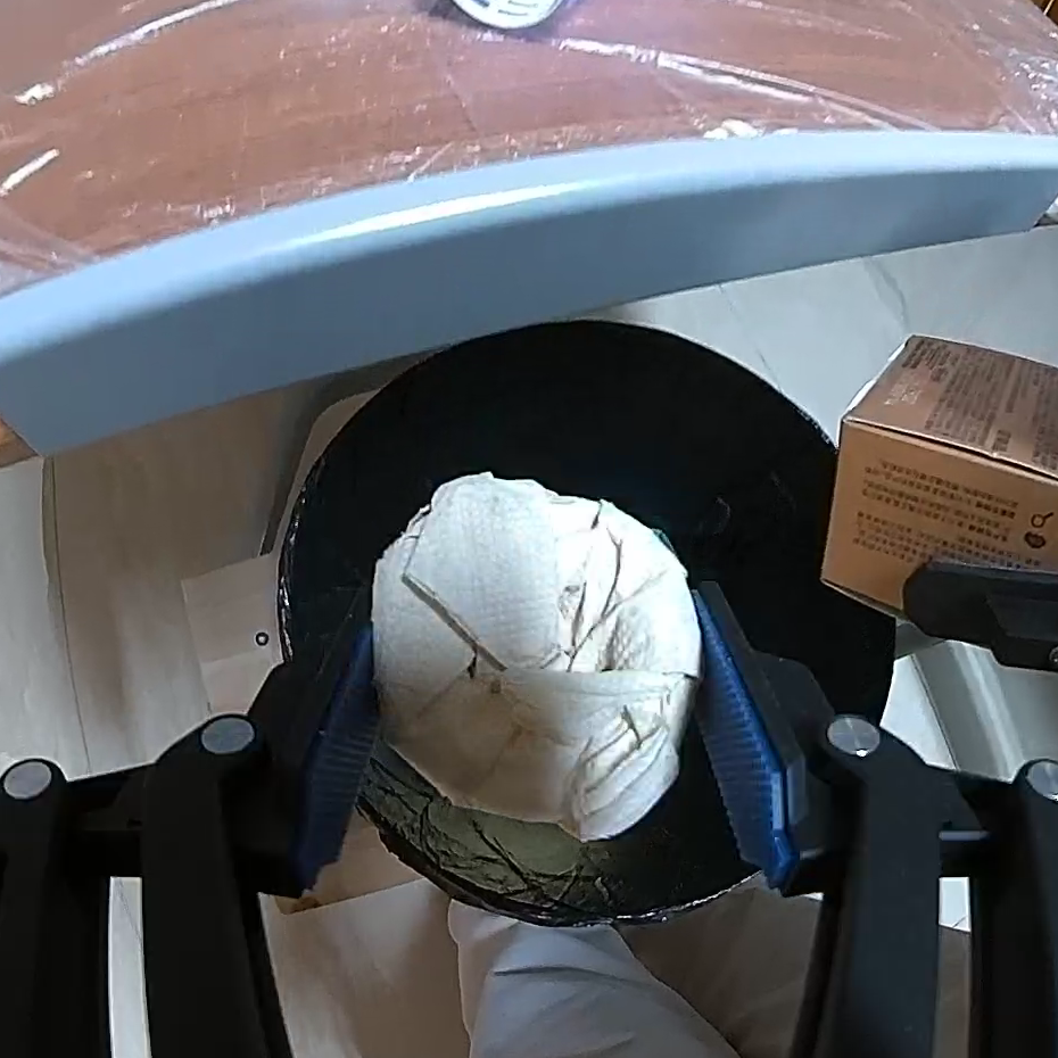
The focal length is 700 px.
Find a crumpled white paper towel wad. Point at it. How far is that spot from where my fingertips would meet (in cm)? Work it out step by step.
Where the fingertips would meet: pixel (534, 621), depth: about 13.1 cm
Crumpled white paper towel wad: pixel (532, 663), depth: about 9.9 cm
Forward = object depth - fingertip depth = 9.9 - 13.1 = -3.2 cm
Right of the fingertips: about 0.0 cm
Down from the fingertips: about -0.2 cm
Total distance = sqrt(forward^2 + right^2 + down^2) = sqrt((-3.2)^2 + 0.0^2 + (-0.2)^2) = 3.2 cm
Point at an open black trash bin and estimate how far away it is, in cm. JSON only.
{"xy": [339, 493], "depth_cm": 25.6}
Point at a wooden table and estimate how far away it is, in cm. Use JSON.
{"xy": [203, 94], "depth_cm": 15.0}
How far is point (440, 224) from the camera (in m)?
0.112
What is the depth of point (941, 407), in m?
0.132
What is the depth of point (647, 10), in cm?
18.9
